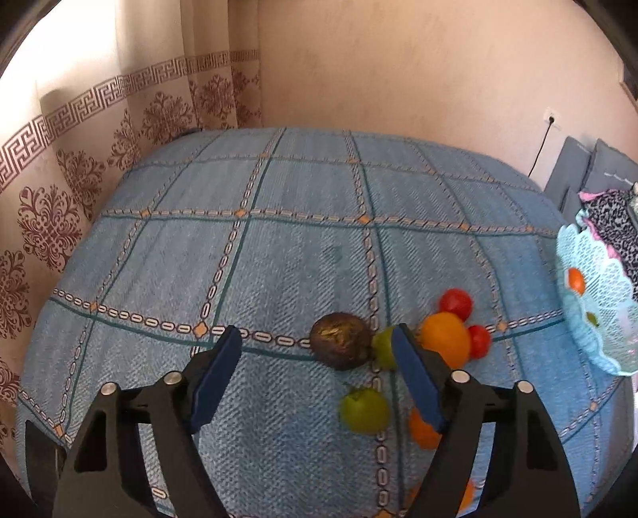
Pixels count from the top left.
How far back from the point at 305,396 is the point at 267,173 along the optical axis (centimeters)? 15.2 cm
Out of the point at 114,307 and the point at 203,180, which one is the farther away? the point at 203,180
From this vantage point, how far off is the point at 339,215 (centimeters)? 24.7 cm
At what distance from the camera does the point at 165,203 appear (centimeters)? 24.9 cm
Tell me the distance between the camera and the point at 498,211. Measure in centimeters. 27.3 cm
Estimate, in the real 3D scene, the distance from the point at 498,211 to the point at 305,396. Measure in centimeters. 33.7 cm
